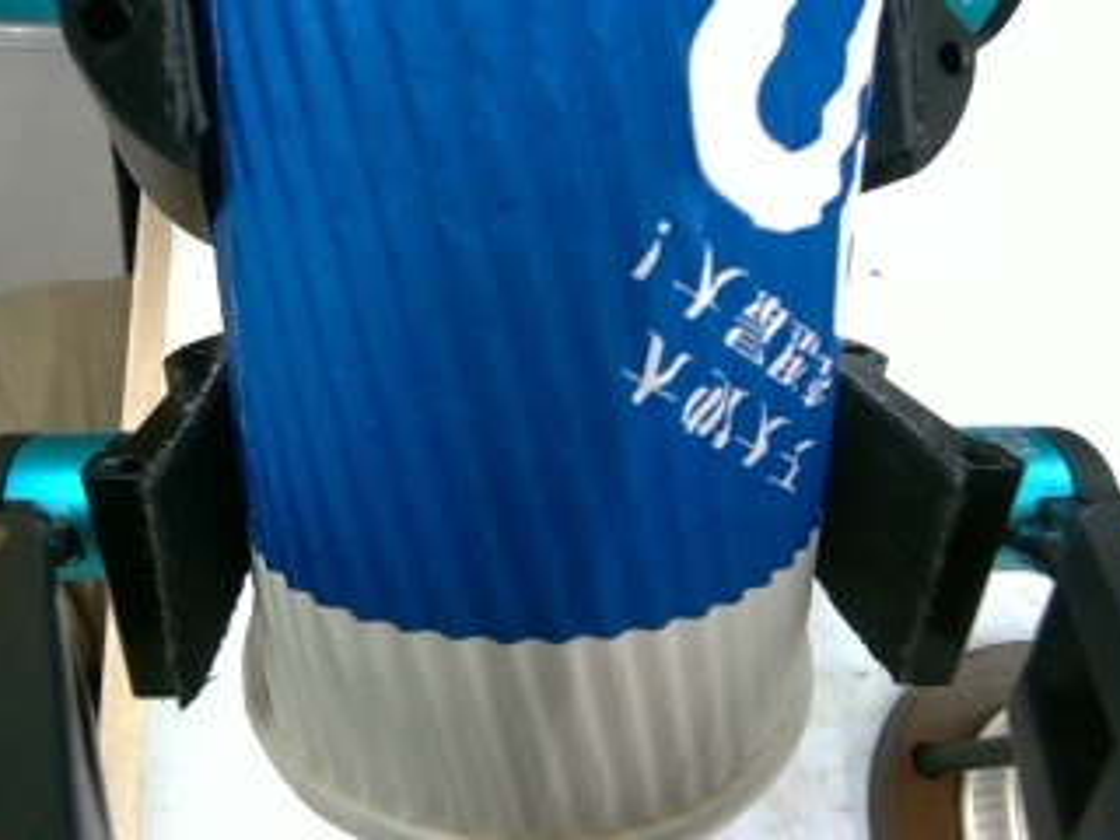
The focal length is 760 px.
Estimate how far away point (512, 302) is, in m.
0.06
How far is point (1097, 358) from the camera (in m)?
0.28
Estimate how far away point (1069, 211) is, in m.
0.31
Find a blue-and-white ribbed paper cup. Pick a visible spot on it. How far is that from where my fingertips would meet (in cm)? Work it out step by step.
Where the fingertips would meet: pixel (515, 463), depth ≈ 11.2 cm
Blue-and-white ribbed paper cup: pixel (540, 180), depth ≈ 5.8 cm
Ahead = object depth - fingertip depth = 5.8 - 11.2 = -5.4 cm
Right of the fingertips ≈ -0.2 cm
Down from the fingertips ≈ -2.5 cm
Distance = √(ahead² + right² + down²) = √((-5.4)² + (-0.2)² + (-2.5)²) = 6.0 cm
